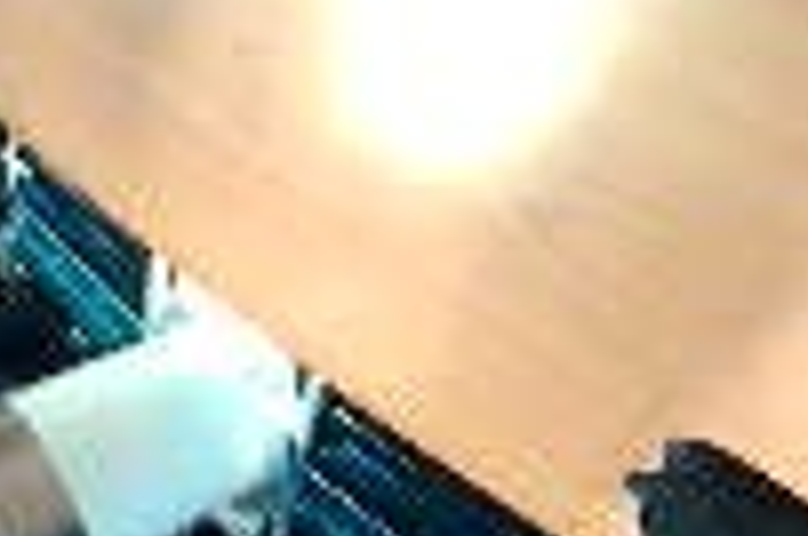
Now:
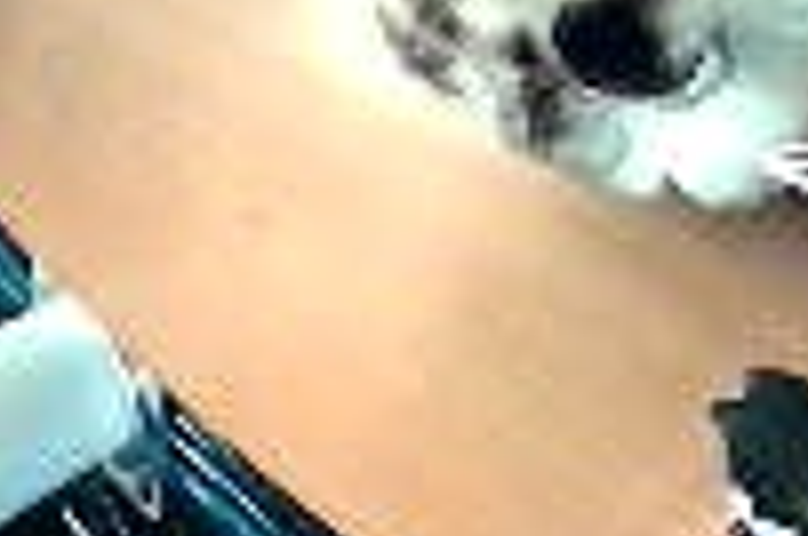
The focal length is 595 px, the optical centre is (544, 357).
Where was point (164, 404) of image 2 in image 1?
[314, 428]
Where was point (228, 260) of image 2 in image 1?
[491, 247]
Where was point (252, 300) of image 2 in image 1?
[518, 288]
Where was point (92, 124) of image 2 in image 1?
[305, 111]
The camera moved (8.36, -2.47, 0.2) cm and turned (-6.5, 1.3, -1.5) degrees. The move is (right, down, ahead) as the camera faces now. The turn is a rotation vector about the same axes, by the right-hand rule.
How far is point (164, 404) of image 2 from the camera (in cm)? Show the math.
Same point in image 1: (314, 428)
Lens distortion: too large to triangulate
Depth ≈ 30.8 cm
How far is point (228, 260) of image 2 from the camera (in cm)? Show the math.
Same point in image 1: (491, 247)
Lens distortion: too large to triangulate
Depth ≈ 18.0 cm
